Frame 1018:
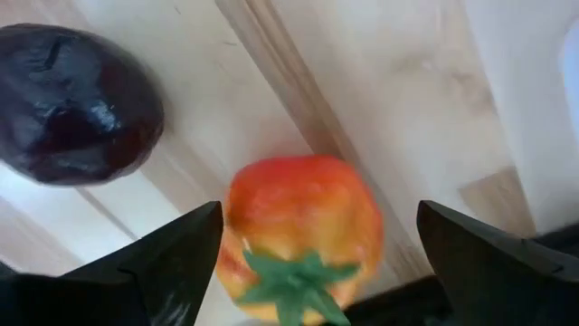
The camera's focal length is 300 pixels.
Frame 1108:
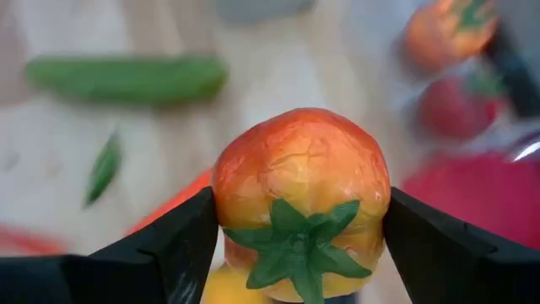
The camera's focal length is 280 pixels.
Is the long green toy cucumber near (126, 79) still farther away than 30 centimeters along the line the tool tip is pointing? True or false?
false
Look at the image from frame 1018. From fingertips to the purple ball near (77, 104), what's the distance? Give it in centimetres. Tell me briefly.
Around 9.2 centimeters to the purple ball near (77, 104).
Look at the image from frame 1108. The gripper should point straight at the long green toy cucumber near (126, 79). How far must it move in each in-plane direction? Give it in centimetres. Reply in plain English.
Needs 13.3 centimeters to the left and 3.2 centimeters up to point at the long green toy cucumber near (126, 79).
